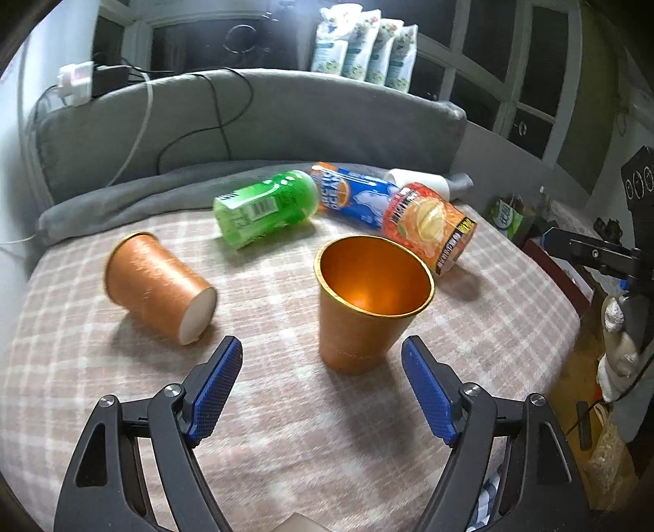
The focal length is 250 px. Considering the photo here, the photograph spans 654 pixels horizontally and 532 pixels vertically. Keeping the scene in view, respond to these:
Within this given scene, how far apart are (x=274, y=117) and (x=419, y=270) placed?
31.9cm

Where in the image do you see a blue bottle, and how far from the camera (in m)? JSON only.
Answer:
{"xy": [356, 197], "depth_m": 0.323}

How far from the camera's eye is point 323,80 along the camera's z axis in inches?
12.21

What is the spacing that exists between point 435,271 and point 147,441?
32.5cm

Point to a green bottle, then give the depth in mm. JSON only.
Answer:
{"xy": [266, 209], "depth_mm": 266}

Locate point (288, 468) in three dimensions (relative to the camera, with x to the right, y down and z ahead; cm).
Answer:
(-2.2, 12.5, 12.5)

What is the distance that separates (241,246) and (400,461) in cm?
26.1

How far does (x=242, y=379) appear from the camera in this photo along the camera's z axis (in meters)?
0.169

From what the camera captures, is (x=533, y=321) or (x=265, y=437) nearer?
(x=265, y=437)

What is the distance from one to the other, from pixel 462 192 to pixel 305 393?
1.699 feet

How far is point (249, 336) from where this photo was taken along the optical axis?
0.199 metres

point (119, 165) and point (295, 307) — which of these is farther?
point (119, 165)

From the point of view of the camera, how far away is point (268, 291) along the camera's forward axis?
0.788 feet

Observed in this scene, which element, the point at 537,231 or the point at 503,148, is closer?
the point at 503,148

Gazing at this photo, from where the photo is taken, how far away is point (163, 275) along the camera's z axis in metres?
0.157

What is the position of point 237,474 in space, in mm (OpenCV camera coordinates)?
(-54, 127, 116)

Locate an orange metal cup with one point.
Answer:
(368, 303)

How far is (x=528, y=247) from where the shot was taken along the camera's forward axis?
24.33 inches

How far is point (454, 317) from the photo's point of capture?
244 mm

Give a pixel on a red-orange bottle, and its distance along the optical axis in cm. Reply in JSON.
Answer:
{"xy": [429, 223], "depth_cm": 26.0}

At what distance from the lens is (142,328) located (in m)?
0.180
